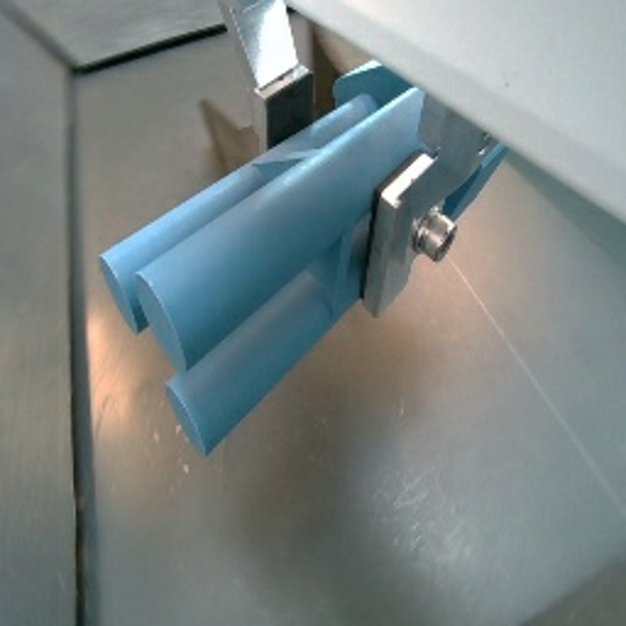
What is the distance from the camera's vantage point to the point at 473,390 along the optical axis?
21.9cm

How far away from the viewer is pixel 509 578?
17.3 centimetres

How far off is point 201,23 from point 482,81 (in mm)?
467

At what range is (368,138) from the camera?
115 mm

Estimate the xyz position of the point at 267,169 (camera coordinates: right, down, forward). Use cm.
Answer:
(-1.1, -3.3, 11.6)

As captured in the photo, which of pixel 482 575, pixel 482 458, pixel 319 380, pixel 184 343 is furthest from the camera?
pixel 319 380

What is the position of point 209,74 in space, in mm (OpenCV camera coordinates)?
(-104, -194, 409)

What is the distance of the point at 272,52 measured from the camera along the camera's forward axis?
13.8 centimetres

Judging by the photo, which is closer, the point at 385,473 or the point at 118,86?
the point at 385,473

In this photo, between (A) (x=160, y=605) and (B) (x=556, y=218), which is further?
(B) (x=556, y=218)

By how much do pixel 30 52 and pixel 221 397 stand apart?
44.5cm

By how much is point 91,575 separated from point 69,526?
0.82 inches

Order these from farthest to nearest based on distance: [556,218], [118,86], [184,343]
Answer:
1. [118,86]
2. [556,218]
3. [184,343]

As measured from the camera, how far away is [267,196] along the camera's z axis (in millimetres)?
100

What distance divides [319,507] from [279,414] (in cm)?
4.5

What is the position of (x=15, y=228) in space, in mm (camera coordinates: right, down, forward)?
(-197, -44, 257)

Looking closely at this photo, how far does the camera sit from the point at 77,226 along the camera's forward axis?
1.000 ft

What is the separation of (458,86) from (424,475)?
16.5 cm

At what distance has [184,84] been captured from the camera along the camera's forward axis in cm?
40.1

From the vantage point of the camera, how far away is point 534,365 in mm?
223

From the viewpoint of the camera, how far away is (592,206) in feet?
0.928

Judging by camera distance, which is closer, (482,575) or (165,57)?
(482,575)

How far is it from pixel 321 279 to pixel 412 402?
0.380 feet
